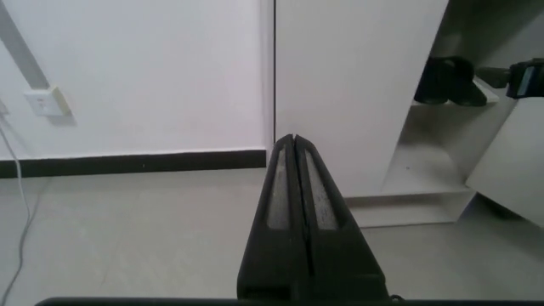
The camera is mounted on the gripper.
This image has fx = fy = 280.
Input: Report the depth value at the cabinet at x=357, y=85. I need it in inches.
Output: 15 in
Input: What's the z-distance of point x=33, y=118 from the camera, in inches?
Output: 24 in
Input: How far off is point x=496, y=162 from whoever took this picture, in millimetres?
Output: 471 mm
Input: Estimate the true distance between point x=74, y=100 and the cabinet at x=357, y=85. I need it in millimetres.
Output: 580 mm
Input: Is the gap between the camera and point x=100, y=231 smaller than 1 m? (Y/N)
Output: Y
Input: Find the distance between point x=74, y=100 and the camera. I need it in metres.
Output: 0.59 m
